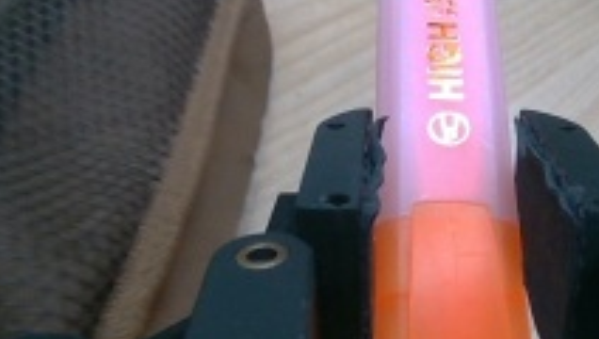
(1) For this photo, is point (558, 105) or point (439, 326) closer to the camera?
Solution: point (439, 326)
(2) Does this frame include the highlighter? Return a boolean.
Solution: true
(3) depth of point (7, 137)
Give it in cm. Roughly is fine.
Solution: 15
